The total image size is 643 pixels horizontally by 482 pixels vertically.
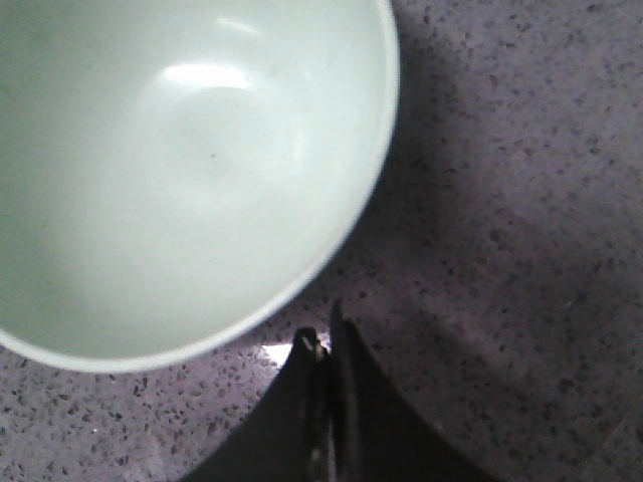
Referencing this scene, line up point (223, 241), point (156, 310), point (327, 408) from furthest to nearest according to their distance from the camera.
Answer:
1. point (223, 241)
2. point (156, 310)
3. point (327, 408)

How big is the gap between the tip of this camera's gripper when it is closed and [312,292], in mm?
36

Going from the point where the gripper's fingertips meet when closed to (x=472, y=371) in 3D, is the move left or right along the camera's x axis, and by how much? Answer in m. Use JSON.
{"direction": "right", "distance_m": 0.040}

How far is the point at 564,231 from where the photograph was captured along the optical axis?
13.9 centimetres

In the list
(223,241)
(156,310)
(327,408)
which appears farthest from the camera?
(223,241)

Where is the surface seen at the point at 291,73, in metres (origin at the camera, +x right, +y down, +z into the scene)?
(-0.011, -0.050, 0.156)

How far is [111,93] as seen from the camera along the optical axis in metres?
0.169

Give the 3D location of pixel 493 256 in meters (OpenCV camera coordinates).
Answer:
(0.048, 0.007, 0.141)

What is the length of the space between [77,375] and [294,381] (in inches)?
4.23

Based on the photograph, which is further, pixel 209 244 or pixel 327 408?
pixel 209 244

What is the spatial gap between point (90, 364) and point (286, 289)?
42 mm

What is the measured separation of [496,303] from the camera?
13.9 cm

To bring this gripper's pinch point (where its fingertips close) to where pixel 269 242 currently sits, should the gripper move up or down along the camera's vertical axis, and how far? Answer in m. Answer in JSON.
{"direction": "up", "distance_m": 0.028}

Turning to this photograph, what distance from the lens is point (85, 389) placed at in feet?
0.527

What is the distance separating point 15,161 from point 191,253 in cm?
5.8

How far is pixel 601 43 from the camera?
14.6 centimetres

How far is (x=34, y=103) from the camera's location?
6.08 inches

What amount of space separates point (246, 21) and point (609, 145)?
4.50 inches

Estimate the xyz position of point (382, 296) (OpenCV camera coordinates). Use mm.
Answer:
(17, 20, 146)

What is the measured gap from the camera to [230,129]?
0.536ft

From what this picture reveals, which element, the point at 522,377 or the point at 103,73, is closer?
the point at 522,377

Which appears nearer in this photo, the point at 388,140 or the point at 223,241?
the point at 388,140

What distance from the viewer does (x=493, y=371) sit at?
0.136 metres

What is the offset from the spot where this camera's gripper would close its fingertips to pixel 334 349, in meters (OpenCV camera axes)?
(0.001, -0.007, -0.017)

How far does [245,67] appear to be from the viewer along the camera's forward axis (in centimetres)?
16.3

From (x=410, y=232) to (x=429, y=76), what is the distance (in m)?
0.050
